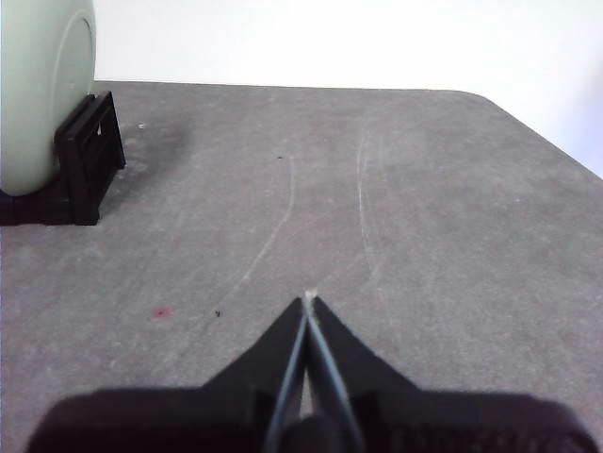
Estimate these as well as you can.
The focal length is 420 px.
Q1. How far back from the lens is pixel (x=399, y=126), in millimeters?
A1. It's 605 mm away.

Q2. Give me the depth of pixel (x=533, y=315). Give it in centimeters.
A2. Maybe 30.3 cm.

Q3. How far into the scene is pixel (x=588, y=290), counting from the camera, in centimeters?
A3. Estimated at 33.0 cm.

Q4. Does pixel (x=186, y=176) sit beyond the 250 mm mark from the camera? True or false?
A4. True.

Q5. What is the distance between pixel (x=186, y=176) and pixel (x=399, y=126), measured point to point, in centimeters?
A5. Around 31.6 cm, point to point.

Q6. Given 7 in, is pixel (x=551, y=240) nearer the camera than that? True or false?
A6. False.

